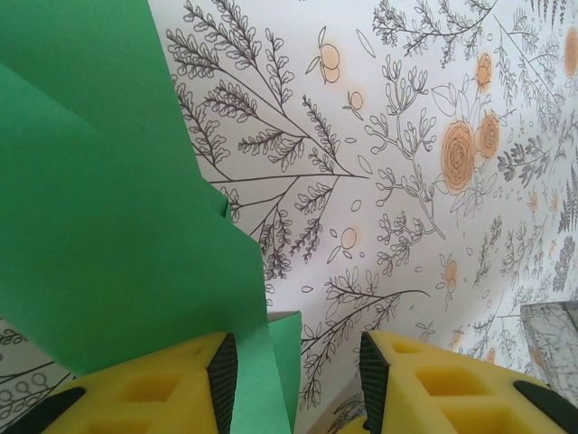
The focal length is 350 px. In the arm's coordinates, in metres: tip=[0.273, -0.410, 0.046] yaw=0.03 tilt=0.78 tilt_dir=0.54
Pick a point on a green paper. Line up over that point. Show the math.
Green paper: at (125, 267)
Going straight down, the gripper lands at: (267, 330)
Offset right in the picture ≈ -0.038 m
Offset up in the picture ≈ 0.025 m
Picture right, in the arm's axes = (cos(yaw), sin(yaw)) = (cos(0.03), sin(0.03)) = (1.000, 0.030)
Picture up, in the arm's axes = (-sin(yaw), cos(yaw)) = (-0.030, 1.000)
Move = offset right · picture right + offset up · picture up = -0.038 · (1.000, 0.030) + 0.025 · (-0.030, 1.000) = (-0.039, 0.024) m
Target = tip + move = (0.273, -0.410) + (-0.039, 0.024) = (0.234, -0.386) m
Length of the move = √((-0.039)² + 0.024²) = 0.046 m
Already lined up (within 0.02 m)? 0.046 ≥ 0.02, so no
